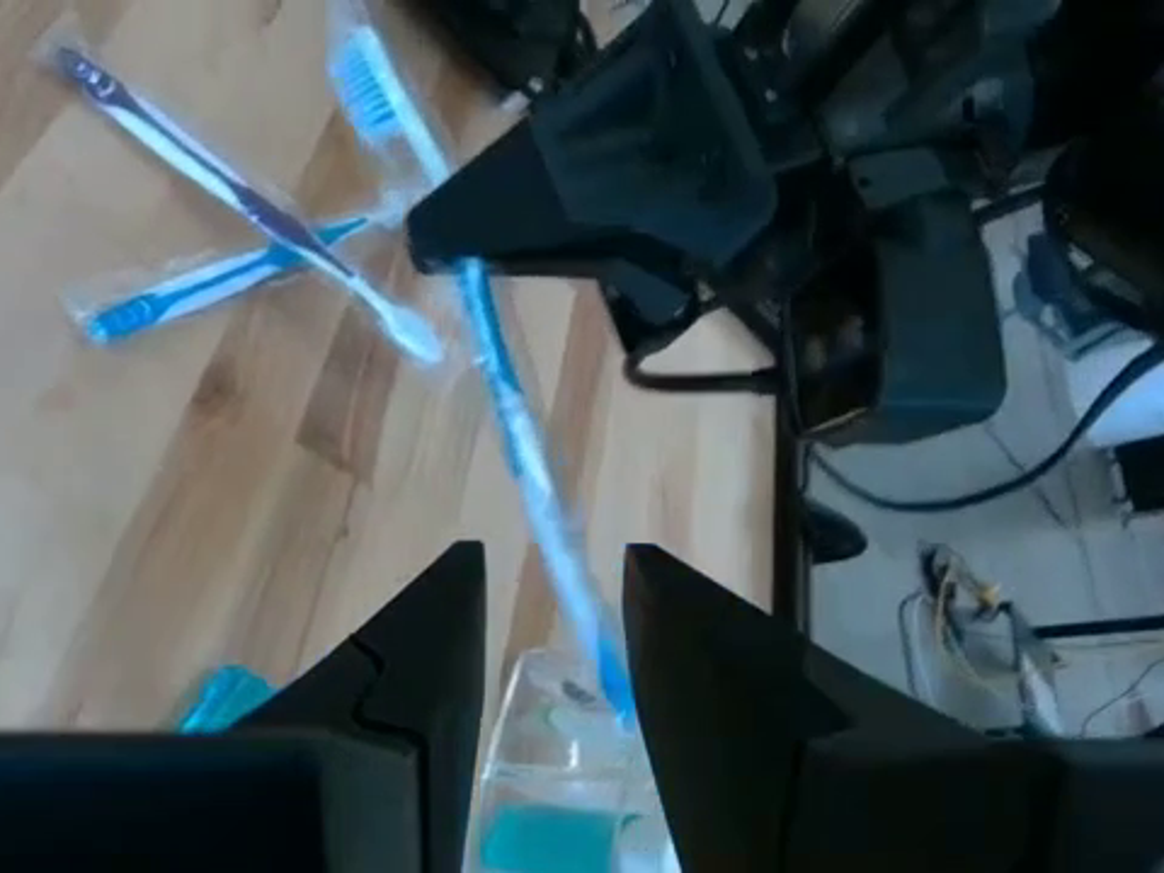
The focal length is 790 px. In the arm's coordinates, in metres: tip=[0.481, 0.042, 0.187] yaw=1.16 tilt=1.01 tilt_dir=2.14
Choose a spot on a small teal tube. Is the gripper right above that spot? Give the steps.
Small teal tube: at (549, 837)
Going straight down, the gripper lands at: (91, 692)
Error right in the image ≈ 0.165 m
Error up in the image ≈ -0.044 m
Image right, in the arm's axes = (cos(yaw), sin(yaw)) = (cos(1.16), sin(1.16)) = (0.399, 0.917)
Image up, in the arm's axes = (-sin(yaw), cos(yaw)) = (-0.917, 0.399)
Move = error right × image right + error up × image up = 0.165 × (0.399, 0.917) + (-0.044) × (-0.917, 0.399) = (0.106, 0.134) m
Goal = tip + move = (0.481, 0.042) + (0.106, 0.134) = (0.587, 0.176) m
Length of the move = √(0.106² + 0.134²) = 0.171 m
Lined up (within 0.02 m)? 0.171 ≥ 0.02, so no
